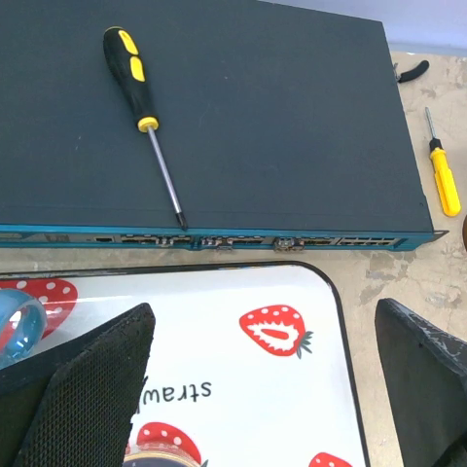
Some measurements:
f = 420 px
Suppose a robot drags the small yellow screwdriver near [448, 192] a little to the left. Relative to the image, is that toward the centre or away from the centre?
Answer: toward the centre
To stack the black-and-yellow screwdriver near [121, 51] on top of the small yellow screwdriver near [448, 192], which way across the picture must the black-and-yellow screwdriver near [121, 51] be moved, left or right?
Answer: right
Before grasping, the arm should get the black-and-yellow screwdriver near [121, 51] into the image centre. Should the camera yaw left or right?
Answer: left
